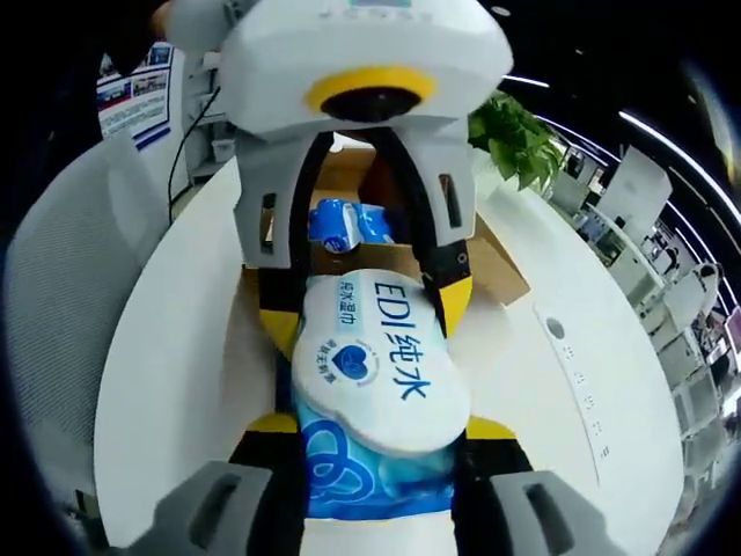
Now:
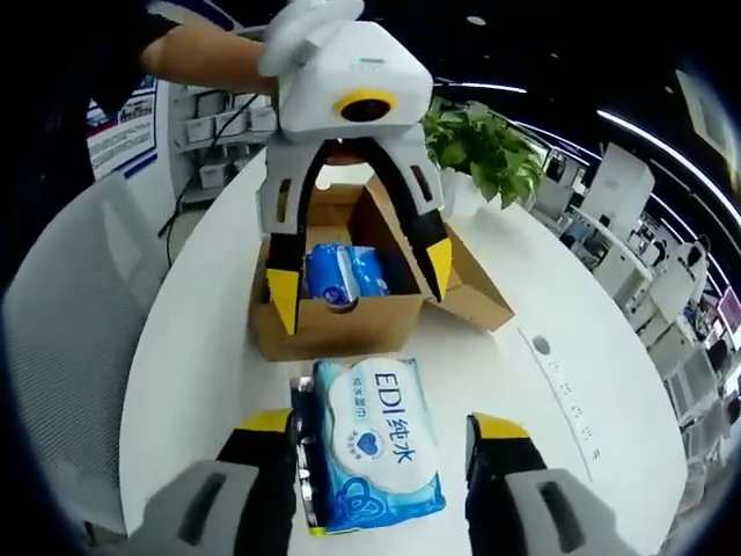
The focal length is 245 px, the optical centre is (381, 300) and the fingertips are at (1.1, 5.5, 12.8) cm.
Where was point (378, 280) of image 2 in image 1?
[385, 235]
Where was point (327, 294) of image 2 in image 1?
[327, 243]
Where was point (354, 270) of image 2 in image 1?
[360, 224]
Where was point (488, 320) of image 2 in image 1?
[502, 291]
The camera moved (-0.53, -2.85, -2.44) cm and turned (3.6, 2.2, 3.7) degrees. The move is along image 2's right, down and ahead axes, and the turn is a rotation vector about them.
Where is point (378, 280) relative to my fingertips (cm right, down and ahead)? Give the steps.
Same point in image 1: (385, 235)
Lens distortion: small
Corrected for the turn = (385, 235) rotated by (-3.6, -2.2, -3.7) degrees = (372, 251)
Disparity in y = 251 - 280 = -29 px
Pixels from centre = 251 - 300 = -49 px
Depth = (focal length · move down - pixels from centre · move ahead) / disparity = (245 · (-2.85) - (-49) · (-2.44)) / (-29) = (-698.25 - 119.56) / (-29) = -817.81 / (-29) = 28.2 cm
Right of the camera = (x - centre x) · depth / focal length = (378 - 381) · 28.2 / 245 = -0.3 cm
Down from the camera = (y - centre y) · depth / focal length = (280 - 300) · 28.2 / 245 = -2.3 cm
Offset = (right, down, depth) - fingertips = (-0.3, -2.3, 28.2) - (1.1, 5.5, 12.8) = (-1.4, -7.8, 15.4) cm
If I closed now, would that point be between the fingertips? no
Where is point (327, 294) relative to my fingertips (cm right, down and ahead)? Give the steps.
Same point in image 1: (327, 243)
Lens distortion: small
Corrected for the turn = (327, 243) rotated by (-3.6, -2.2, -3.7) degrees = (315, 262)
Disparity in y = 262 - 294 = -32 px
Pixels from centre = 262 - 300 = -38 px
Depth = (focal length · move down - pixels from centre · move ahead) / disparity = (245 · (-2.85) - (-38) · (-2.44)) / (-32) = (-698.25 - 92.72) / (-32) = -790.97 / (-32) = 24.7 cm
Right of the camera ≈ -5.6 cm
Down from the camera ≈ -0.5 cm
Offset = (right, down, depth) - fingertips = (-5.6, -0.5, 24.7) - (1.1, 5.5, 12.8) = (-6.7, -6.0, 11.9) cm
If I closed now, would that point be between the fingertips? no
